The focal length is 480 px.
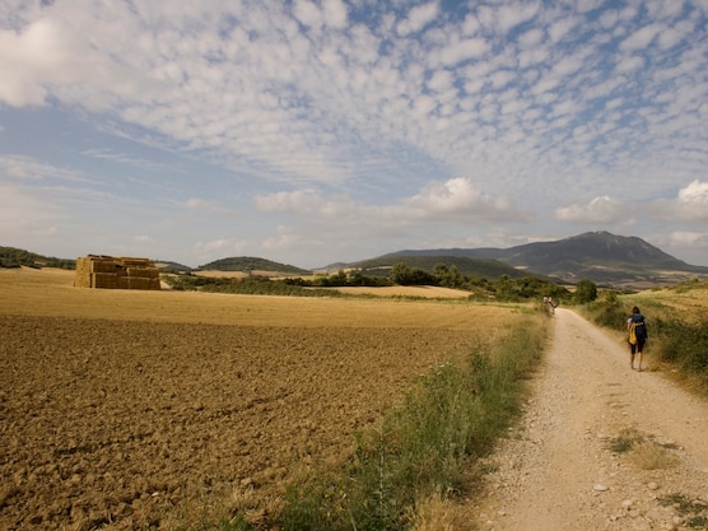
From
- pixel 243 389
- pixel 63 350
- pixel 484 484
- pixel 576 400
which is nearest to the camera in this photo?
pixel 484 484

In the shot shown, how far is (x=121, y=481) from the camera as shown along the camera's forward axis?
7629 millimetres

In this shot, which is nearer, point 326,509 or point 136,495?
point 326,509

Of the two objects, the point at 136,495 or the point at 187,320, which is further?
the point at 187,320

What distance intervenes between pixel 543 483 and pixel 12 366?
16807mm

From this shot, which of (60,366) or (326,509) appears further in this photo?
(60,366)

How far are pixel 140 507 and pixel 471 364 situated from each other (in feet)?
32.0

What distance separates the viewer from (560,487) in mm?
6964

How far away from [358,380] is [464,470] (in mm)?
9275

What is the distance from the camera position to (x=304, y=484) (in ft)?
22.6

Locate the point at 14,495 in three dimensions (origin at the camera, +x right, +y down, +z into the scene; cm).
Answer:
(-504, 343, 707)

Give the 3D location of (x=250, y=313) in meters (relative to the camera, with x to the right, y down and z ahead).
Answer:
(-9.34, 4.38, 43.08)

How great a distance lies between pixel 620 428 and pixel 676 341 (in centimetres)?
929

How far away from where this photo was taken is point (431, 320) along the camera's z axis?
45078mm

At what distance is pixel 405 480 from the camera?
685 cm

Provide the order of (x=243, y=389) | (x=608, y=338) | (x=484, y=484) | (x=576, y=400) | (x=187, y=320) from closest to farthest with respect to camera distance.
(x=484, y=484) → (x=576, y=400) → (x=243, y=389) → (x=608, y=338) → (x=187, y=320)

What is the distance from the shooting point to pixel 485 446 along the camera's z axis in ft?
29.0

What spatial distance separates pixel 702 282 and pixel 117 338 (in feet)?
272

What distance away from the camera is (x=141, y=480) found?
25.1ft

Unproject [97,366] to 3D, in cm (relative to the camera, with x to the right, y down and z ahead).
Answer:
(-914, 360, 1701)

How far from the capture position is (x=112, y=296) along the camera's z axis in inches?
2127

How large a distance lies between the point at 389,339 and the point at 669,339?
15.5 metres

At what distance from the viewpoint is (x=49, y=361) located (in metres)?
17.3
